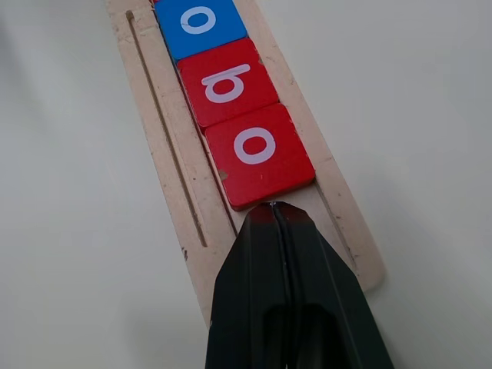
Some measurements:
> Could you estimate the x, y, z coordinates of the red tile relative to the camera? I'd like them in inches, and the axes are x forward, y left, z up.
4.0, -0.2, 0.2
